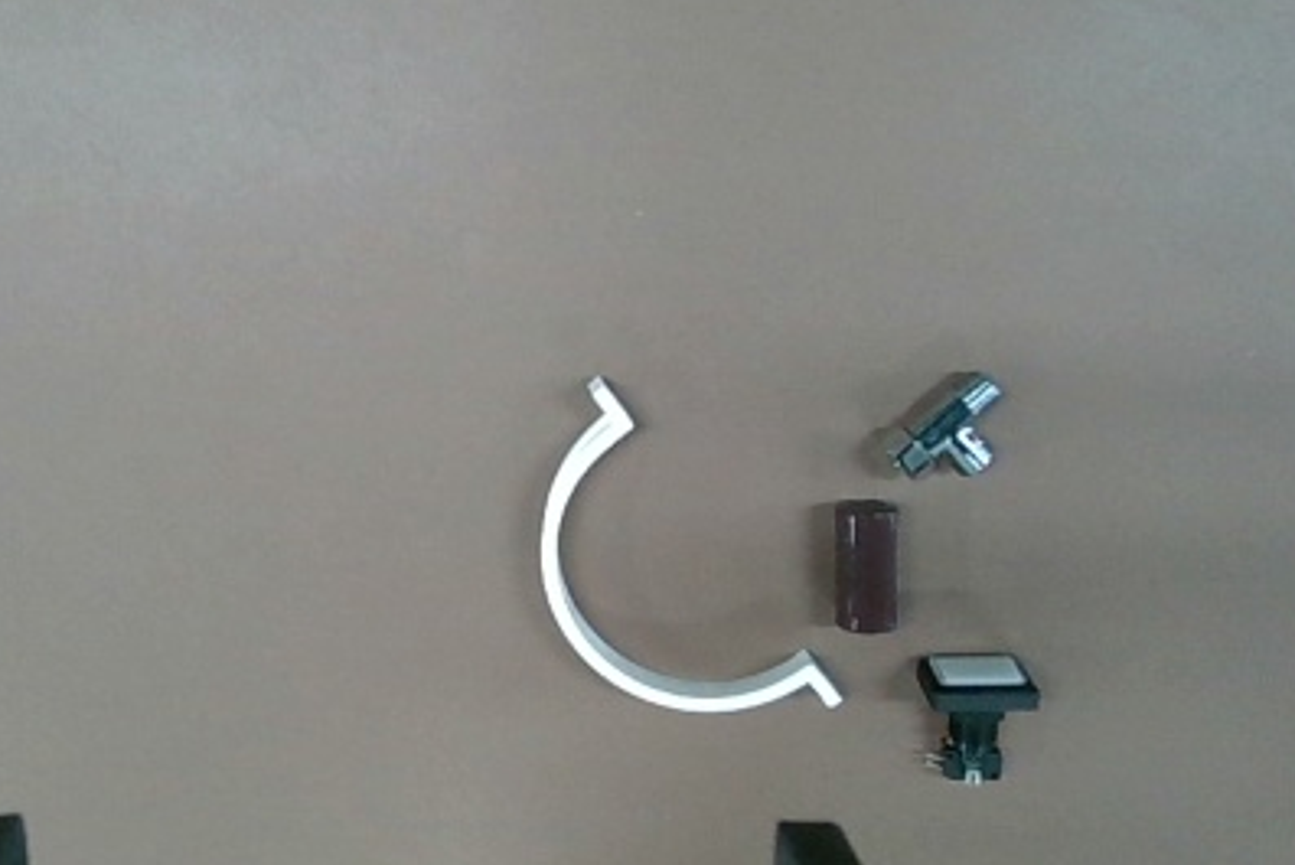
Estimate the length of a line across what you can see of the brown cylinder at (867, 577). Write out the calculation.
Physical span: about 6.3 cm
Edges: (867, 501), (867, 631)
Span in pixels = 631 - 501 = 130 px
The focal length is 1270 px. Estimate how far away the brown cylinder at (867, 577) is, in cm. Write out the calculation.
Distance = focal length * physical span / span in pixels = 1270 * 6.3 / 130 = 61.5 cm
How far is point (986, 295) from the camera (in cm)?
60.8
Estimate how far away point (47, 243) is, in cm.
64.4
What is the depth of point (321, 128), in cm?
62.3
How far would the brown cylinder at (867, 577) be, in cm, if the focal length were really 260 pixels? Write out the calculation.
Distance = focal length * physical span / span in pixels = 260 * 6.3 / 130 = 12.6 cm
